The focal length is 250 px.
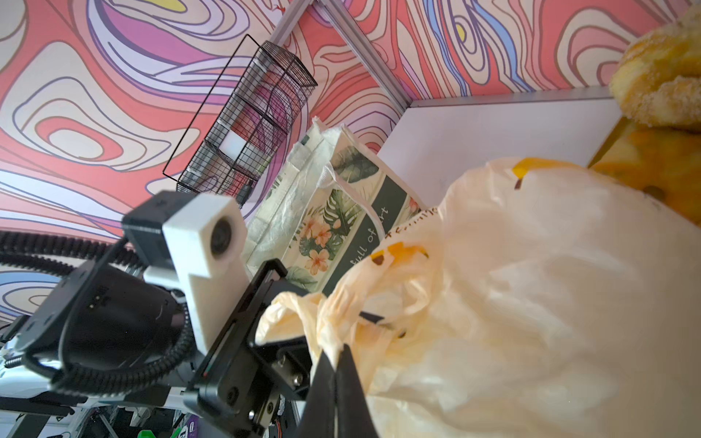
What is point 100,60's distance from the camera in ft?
1.61

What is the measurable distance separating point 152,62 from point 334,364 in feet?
2.27

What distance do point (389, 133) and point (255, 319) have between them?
2.462ft

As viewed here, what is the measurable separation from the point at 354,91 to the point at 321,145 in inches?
13.89

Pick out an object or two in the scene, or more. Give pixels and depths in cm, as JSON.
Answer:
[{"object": "cloth tote", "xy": [341, 197], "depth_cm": 37.2}]

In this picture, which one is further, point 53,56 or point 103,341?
point 53,56

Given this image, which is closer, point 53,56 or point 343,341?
point 343,341

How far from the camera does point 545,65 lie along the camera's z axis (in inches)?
16.19

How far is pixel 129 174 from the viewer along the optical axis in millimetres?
566

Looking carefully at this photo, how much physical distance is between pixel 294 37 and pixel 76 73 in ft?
1.50

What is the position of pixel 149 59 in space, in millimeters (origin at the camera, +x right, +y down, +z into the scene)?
(-397, -315, 520)

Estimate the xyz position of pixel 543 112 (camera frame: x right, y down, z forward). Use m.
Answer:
(0.346, -0.165, 0.409)

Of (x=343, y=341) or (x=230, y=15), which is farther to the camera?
(x=230, y=15)

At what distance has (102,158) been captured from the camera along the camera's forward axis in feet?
1.77

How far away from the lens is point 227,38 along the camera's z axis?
56.0cm

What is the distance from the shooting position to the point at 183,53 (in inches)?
21.18

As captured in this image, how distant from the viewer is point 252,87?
58.6cm

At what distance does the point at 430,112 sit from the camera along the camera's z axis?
0.64 m
